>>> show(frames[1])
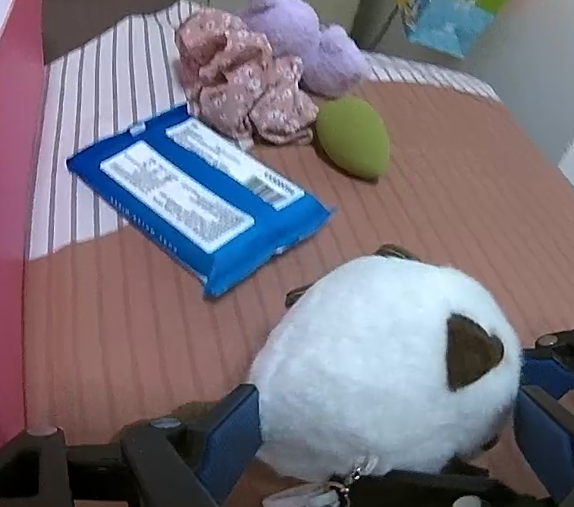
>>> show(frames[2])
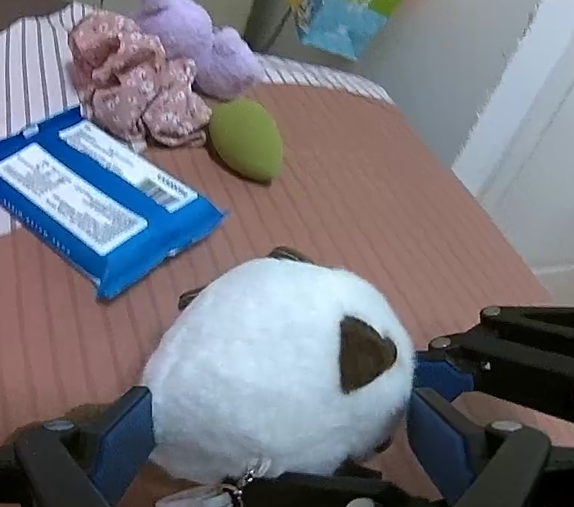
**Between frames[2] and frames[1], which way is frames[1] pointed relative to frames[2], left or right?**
Left

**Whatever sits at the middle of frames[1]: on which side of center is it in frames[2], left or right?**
Left

